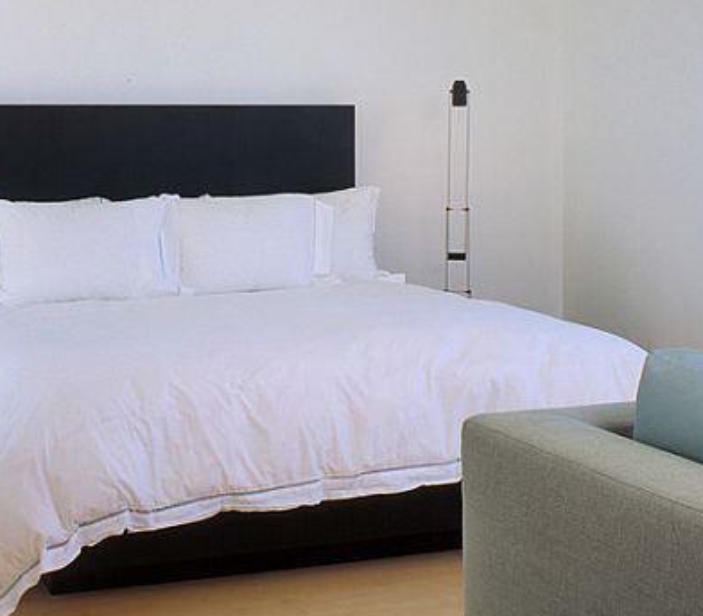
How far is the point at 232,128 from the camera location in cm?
559

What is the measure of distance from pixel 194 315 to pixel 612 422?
6.79ft

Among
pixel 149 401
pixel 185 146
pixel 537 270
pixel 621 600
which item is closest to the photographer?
pixel 621 600

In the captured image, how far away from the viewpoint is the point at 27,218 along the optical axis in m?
4.68

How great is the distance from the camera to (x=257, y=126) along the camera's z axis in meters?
5.64

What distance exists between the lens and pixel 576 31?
6.32m

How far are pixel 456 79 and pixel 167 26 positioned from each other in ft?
4.61

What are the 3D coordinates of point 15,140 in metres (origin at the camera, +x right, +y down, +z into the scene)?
(-1.30, -0.64, 5.18)

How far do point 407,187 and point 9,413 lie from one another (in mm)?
3126

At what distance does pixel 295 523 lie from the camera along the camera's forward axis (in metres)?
3.72

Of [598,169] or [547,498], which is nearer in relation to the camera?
[547,498]

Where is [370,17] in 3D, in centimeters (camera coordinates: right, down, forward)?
(8, -129, 597)

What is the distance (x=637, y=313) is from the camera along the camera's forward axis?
609cm

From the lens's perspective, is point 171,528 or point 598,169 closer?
point 171,528

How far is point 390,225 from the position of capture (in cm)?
616

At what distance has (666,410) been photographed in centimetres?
217

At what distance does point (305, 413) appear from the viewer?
363 cm

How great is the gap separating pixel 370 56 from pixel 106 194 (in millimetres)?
1401

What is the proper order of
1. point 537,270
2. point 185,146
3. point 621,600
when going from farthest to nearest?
point 537,270
point 185,146
point 621,600

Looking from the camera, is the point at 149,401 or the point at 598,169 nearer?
the point at 149,401

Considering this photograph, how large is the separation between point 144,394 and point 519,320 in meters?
1.31

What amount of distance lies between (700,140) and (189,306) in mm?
2405

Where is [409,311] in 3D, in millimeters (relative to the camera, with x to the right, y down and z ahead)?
(179, 9, 4248)
